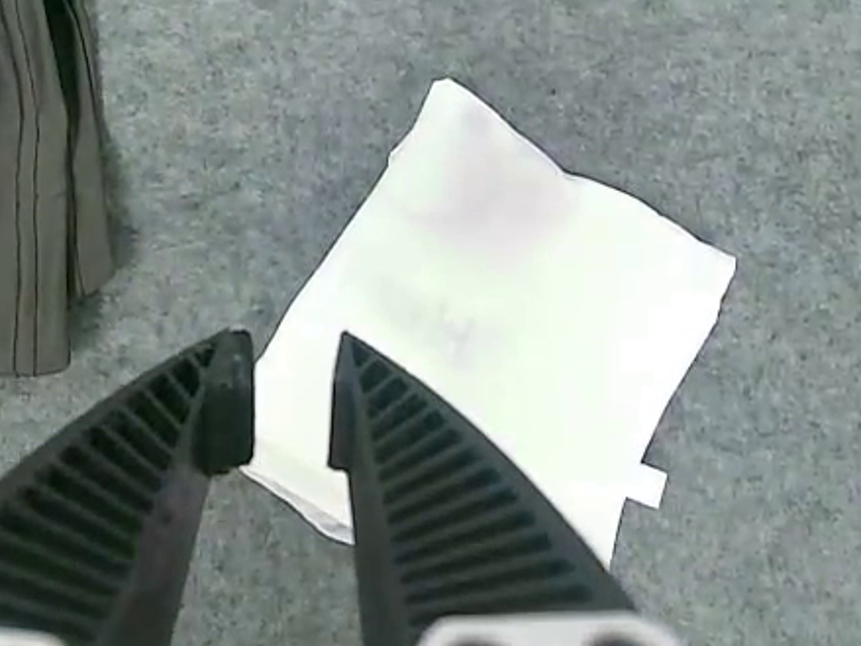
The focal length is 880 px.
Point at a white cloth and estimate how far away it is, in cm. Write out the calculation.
Location: (524, 287)
Edges: (322, 264), (663, 481)
Span in pixels = sqrt((663 - 322)**2 + (481 - 264)**2) = 404 px
Real span ~ 15.1 cm
Depth = focal length * real span / span in pixels = 880 * 15.1 / 404 = 32.9 cm
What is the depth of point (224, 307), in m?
0.34
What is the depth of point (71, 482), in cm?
9.8
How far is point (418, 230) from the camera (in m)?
0.34
